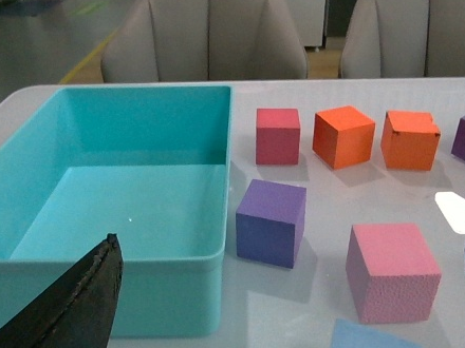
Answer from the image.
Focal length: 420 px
How big is the gap between the gripper tips and the squeezed blue block at (271, 211)? A rough figure will do. about 301 millimeters
